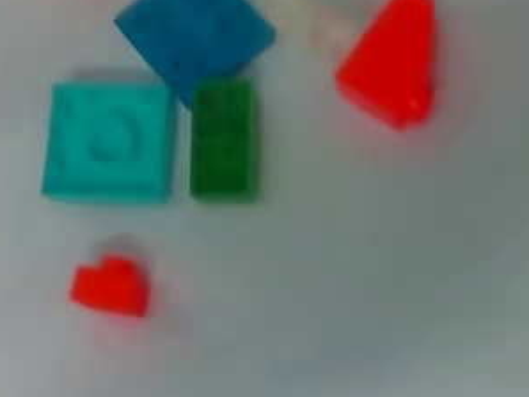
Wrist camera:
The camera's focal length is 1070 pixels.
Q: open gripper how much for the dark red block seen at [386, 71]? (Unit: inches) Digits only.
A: 1.1
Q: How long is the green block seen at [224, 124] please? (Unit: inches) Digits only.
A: 1.3
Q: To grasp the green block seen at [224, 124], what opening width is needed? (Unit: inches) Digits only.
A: 0.7
